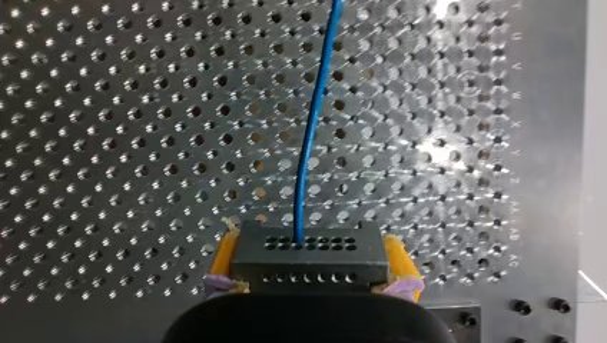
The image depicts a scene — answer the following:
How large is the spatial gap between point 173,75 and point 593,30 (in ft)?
0.955

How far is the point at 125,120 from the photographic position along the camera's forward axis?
0.298 metres

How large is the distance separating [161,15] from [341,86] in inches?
5.11

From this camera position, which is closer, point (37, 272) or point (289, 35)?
point (289, 35)

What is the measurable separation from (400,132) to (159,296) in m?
0.210

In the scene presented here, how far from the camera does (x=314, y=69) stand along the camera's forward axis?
0.967ft

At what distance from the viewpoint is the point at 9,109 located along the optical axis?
0.970 ft

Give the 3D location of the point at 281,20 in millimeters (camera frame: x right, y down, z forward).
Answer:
(-16, -110, 290)

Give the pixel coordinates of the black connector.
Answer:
(308, 259)

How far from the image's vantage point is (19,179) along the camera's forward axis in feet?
0.993

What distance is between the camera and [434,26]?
29.2 cm

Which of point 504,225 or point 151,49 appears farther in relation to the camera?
point 504,225

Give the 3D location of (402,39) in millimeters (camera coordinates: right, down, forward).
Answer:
(66, -98, 293)

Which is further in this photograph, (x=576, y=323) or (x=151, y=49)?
(x=576, y=323)

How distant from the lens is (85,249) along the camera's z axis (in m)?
0.311

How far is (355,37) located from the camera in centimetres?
29.2

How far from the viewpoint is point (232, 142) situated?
30.2 cm

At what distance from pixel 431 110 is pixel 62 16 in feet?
0.844
